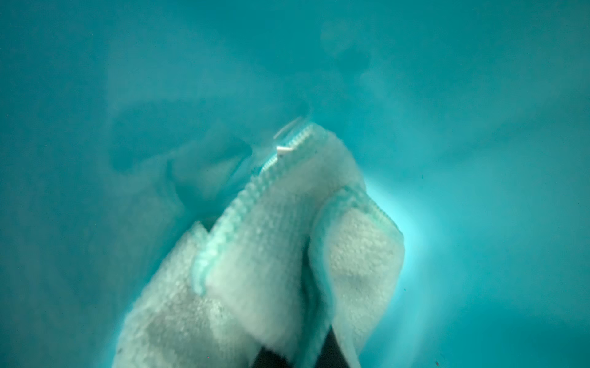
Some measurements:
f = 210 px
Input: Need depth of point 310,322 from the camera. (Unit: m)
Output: 0.070
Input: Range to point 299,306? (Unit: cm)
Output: 7.2
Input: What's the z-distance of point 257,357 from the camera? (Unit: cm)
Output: 6.2
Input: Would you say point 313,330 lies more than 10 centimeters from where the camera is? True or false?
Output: false
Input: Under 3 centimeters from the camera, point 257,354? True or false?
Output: false
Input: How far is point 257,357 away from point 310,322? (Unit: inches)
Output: 0.7
